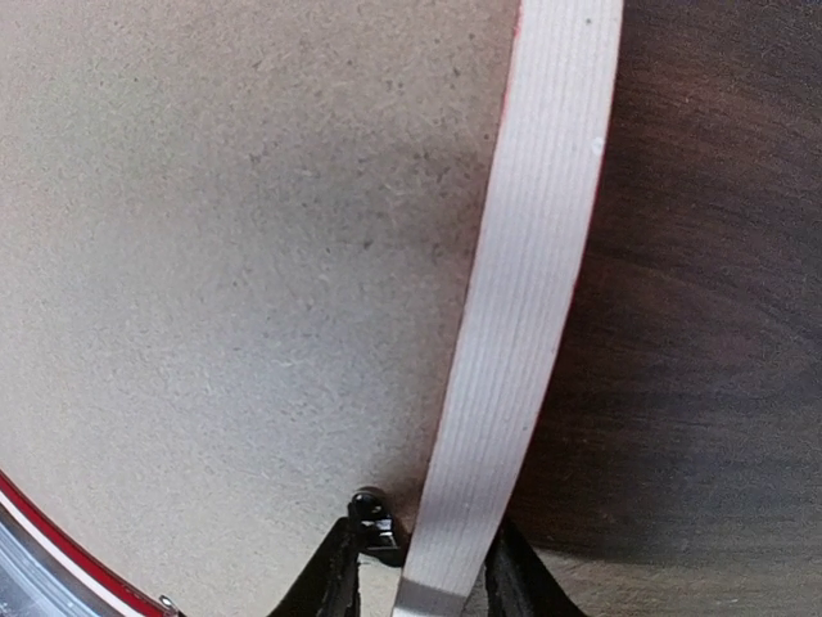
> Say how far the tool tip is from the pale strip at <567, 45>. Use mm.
101
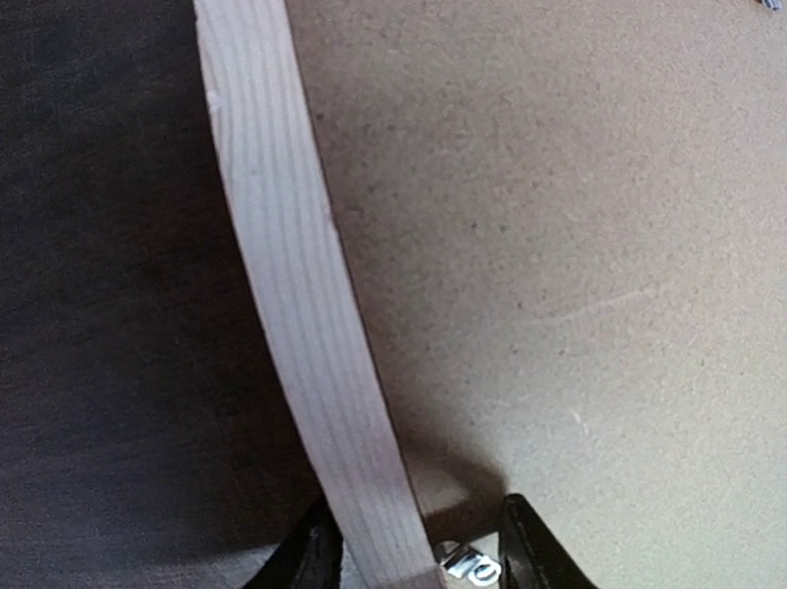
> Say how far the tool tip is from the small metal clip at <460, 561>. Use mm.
29
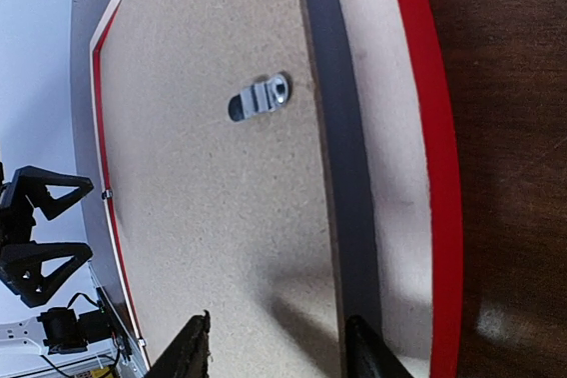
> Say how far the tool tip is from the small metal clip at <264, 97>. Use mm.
71
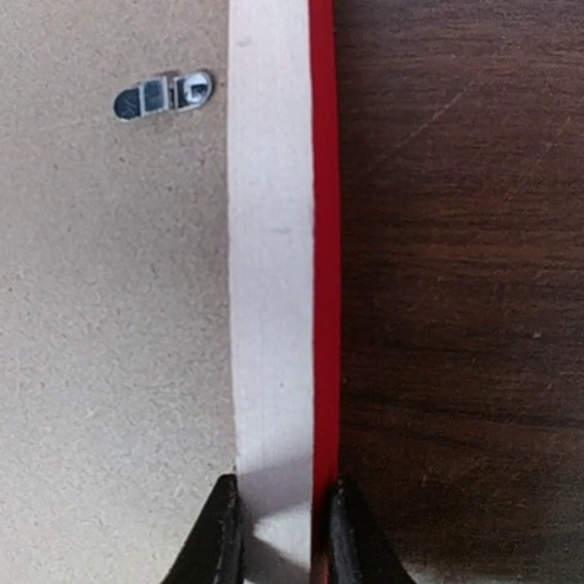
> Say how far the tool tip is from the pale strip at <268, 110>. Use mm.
80
